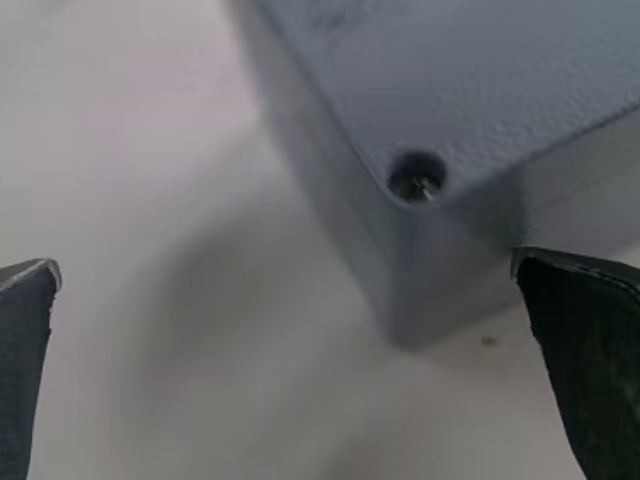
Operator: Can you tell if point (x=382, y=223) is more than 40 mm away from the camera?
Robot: Yes
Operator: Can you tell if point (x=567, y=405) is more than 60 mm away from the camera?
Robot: Yes
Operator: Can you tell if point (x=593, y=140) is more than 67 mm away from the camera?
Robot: Yes
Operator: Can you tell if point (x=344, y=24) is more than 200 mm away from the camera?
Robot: No
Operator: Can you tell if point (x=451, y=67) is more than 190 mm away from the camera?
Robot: No
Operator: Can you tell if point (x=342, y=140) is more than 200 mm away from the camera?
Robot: No
